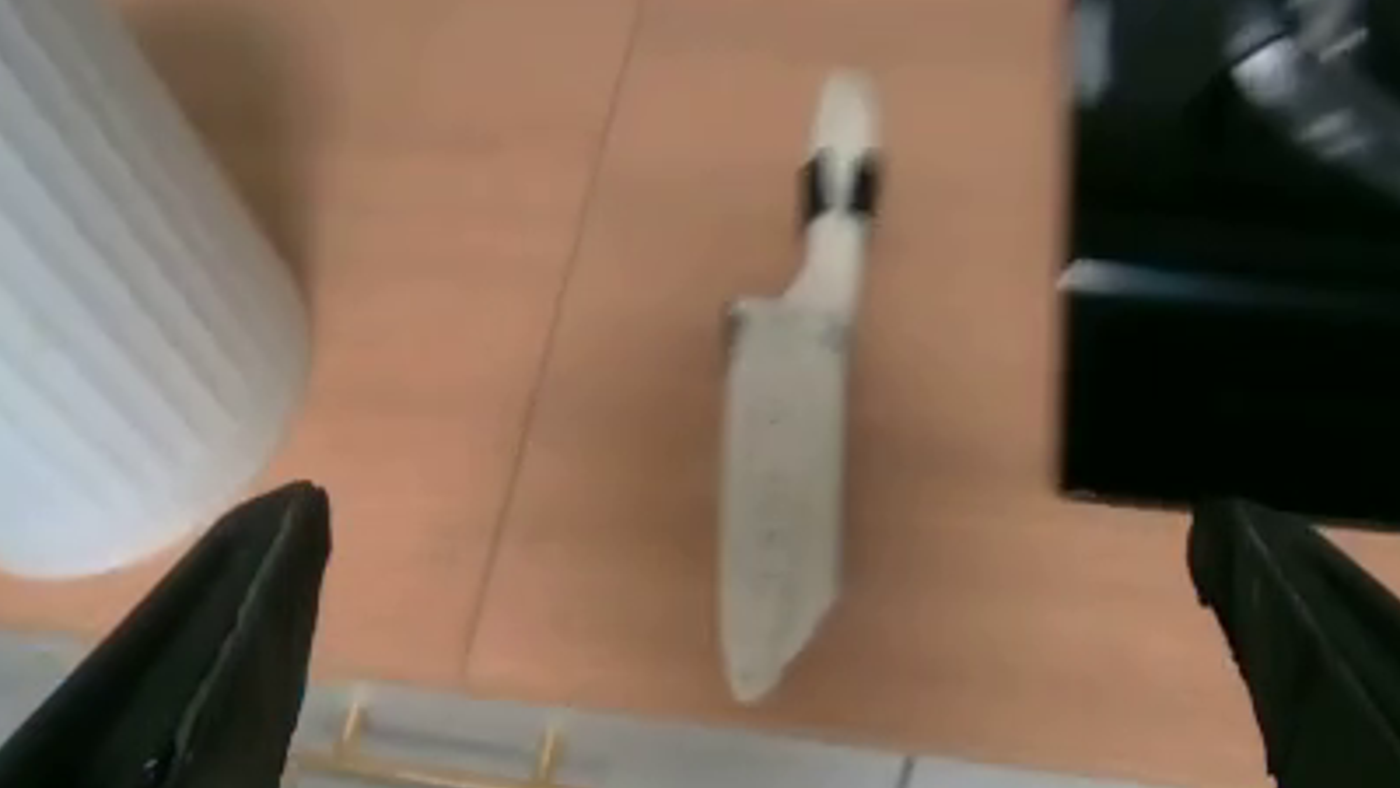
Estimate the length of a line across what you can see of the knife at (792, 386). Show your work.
Real size ≈ 4.6 cm
Edges: (726, 380), (845, 392)
Apparent size = √((845 − 726)² + (392 − 380)²) = 120 px
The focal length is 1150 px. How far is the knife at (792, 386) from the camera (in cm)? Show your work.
Depth = focal length × real size ÷ apparent size = 1150 × 4.6 ÷ 120 = 44.1 cm
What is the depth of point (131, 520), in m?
0.41
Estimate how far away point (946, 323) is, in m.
0.45
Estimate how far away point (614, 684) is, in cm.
40.6
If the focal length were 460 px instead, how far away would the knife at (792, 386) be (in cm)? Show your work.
Depth = focal length × real size ÷ apparent size = 460 × 4.6 ÷ 120 = 17.6 cm
